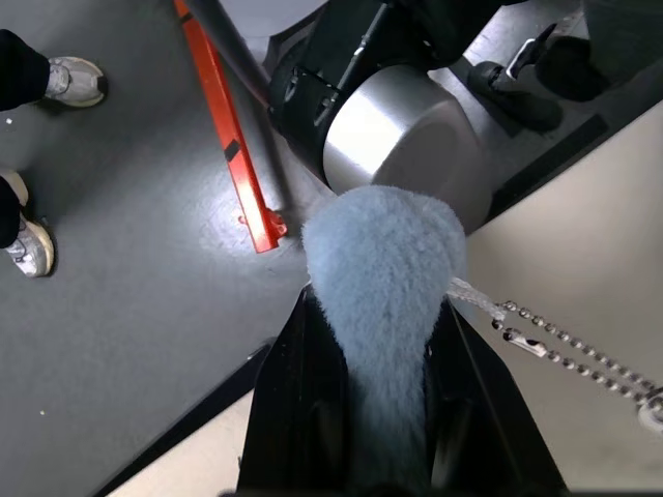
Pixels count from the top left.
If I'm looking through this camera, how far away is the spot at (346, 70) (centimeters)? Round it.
20 cm.
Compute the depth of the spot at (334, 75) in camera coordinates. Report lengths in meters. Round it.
0.20 m.
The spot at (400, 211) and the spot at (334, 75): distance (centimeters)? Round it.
15 cm.
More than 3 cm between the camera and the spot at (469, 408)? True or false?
True.
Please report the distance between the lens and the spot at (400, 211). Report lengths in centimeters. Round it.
7 cm.
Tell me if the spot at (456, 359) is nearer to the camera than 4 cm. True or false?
False.
